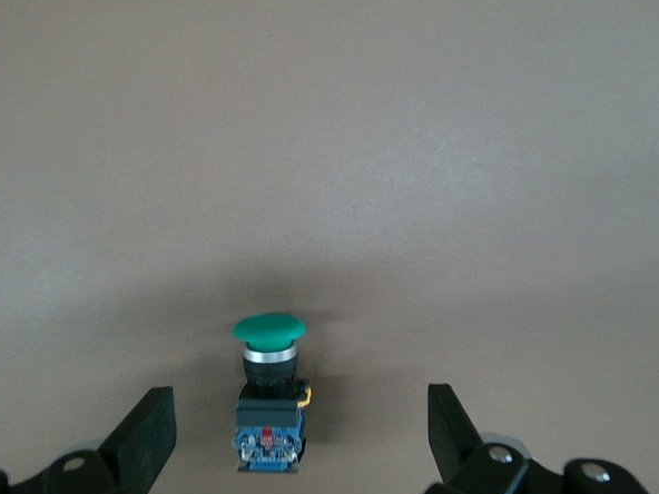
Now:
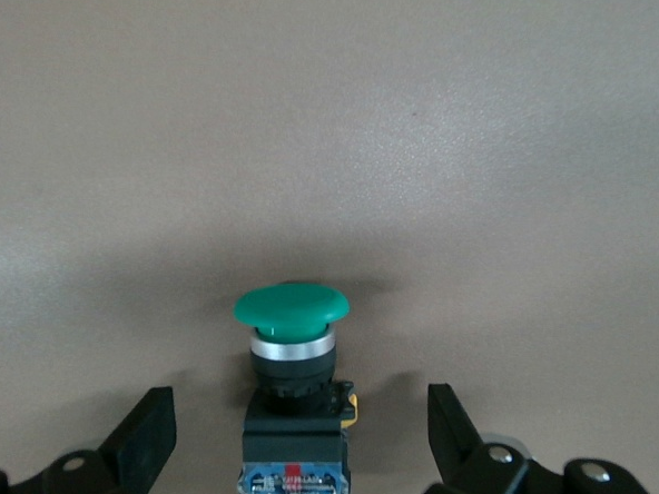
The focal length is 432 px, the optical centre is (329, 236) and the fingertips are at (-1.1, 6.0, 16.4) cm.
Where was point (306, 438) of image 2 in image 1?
[276, 412]
